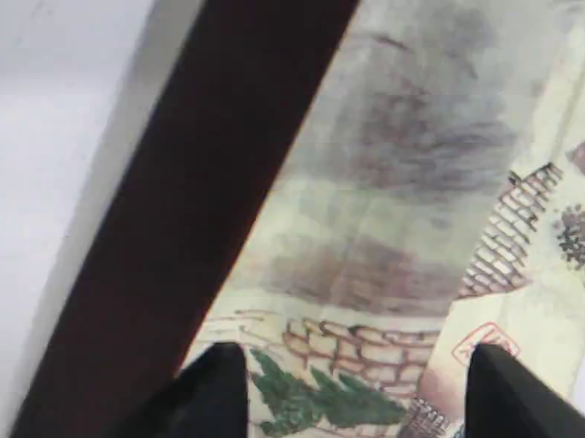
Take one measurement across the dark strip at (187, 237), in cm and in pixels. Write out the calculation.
True size ≈ 2.5 cm
Endpoints: (112, 203), (234, 259)
Apparent size = √((234 - 112)² + (259 - 203)²) = 134 px
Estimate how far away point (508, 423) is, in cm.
9.9
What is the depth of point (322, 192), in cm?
12.2
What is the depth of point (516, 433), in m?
0.10
